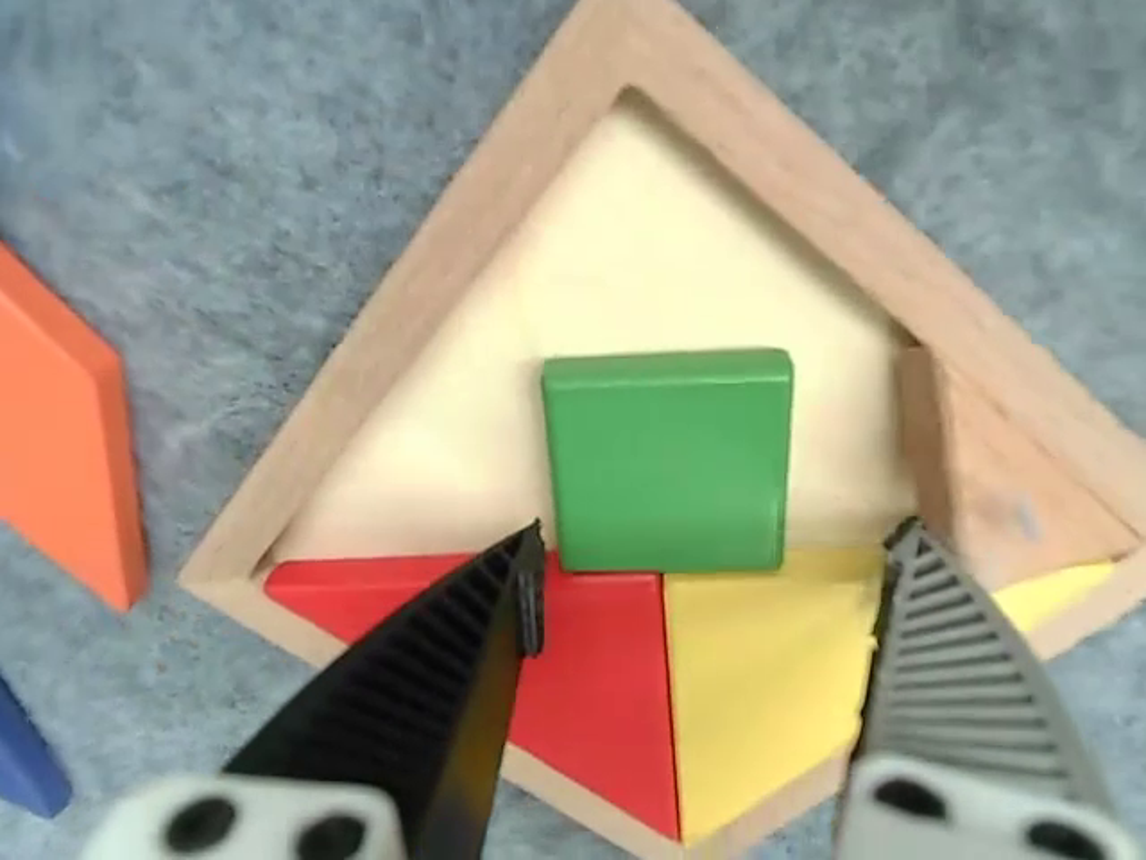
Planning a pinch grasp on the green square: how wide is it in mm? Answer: Around 36 mm, I'd say.
